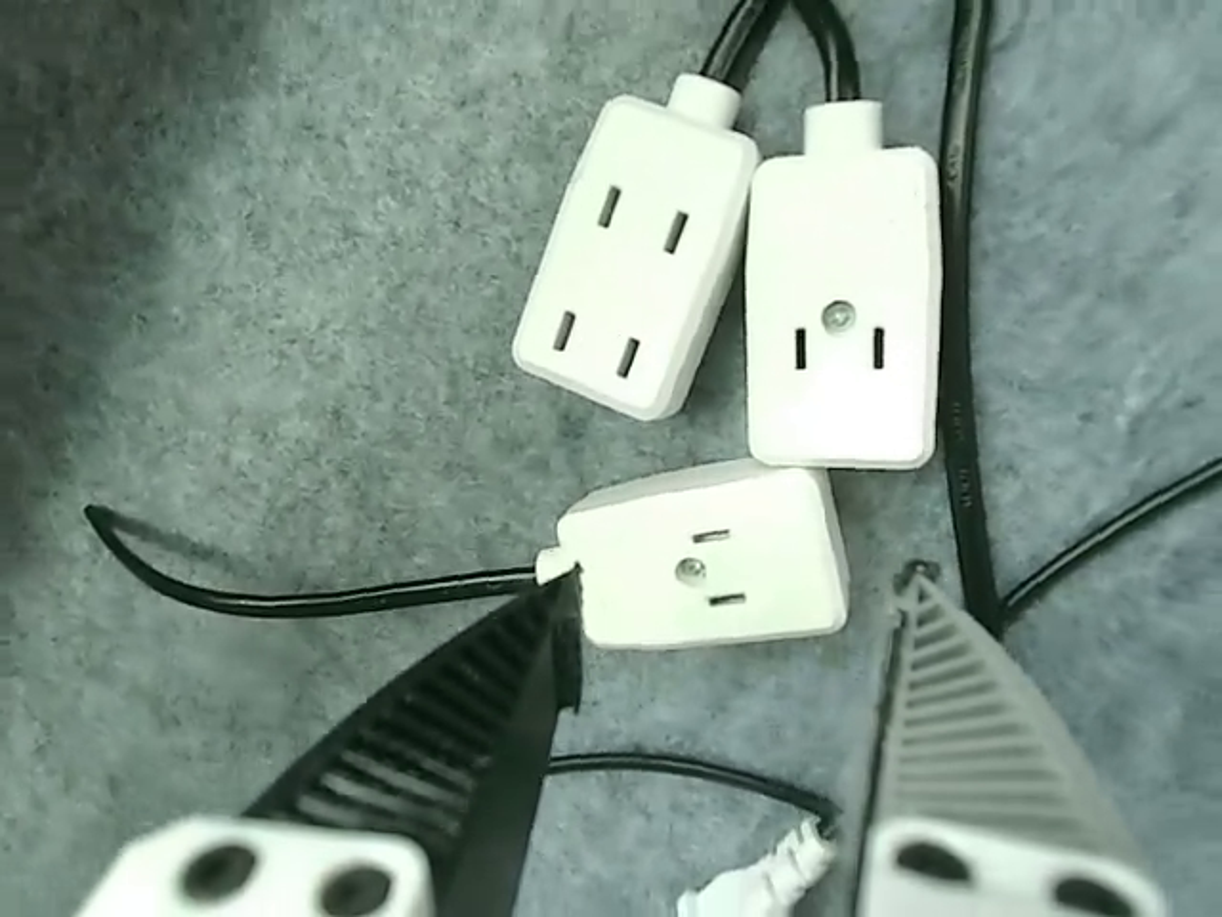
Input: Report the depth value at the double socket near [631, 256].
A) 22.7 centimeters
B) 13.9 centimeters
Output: B) 13.9 centimeters
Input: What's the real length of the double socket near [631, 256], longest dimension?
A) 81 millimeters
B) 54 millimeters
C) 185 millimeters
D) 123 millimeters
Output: B) 54 millimeters
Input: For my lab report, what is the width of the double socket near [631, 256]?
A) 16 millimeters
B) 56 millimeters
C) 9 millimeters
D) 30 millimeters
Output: D) 30 millimeters
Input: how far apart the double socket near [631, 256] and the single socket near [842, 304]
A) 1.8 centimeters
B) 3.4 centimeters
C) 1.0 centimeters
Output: B) 3.4 centimeters
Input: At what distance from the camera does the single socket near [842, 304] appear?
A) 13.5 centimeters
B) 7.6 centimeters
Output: A) 13.5 centimeters
